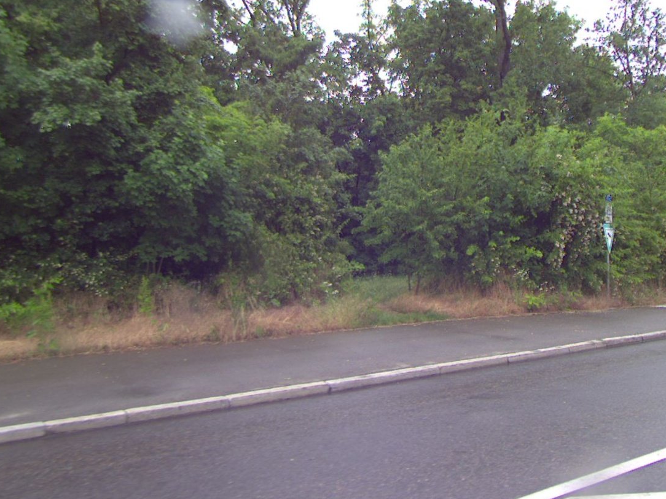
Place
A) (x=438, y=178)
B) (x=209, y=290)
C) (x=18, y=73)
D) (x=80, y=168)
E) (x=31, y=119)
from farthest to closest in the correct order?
1. (x=438, y=178)
2. (x=209, y=290)
3. (x=80, y=168)
4. (x=31, y=119)
5. (x=18, y=73)

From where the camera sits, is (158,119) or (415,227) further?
(415,227)

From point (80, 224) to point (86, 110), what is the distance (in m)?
2.79

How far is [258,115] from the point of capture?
11539mm

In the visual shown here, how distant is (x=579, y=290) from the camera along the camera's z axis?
15820mm

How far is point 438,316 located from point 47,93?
854cm

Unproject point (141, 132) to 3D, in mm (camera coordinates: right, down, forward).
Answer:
(-3470, -2054, 11109)

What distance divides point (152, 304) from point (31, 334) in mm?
2597

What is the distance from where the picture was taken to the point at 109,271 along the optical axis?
12.1 meters

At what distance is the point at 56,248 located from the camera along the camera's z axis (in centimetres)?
1145

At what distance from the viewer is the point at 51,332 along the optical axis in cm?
936

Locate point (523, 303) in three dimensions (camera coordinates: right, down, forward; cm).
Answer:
(453, 123, 1418)

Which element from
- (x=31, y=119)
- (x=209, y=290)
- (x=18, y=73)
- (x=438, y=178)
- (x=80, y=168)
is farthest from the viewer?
(x=438, y=178)

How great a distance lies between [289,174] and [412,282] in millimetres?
4045

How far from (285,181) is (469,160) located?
5.04m

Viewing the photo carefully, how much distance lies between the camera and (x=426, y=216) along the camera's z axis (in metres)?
14.1

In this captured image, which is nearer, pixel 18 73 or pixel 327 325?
pixel 18 73

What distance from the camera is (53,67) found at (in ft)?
31.4

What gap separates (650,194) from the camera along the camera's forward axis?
17.2 m

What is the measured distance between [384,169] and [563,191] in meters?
4.40

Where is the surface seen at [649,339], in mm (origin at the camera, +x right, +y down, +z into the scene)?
(5212, 1424, 9760)

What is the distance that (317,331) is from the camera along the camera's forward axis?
11598mm

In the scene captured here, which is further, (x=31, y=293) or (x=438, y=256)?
(x=438, y=256)
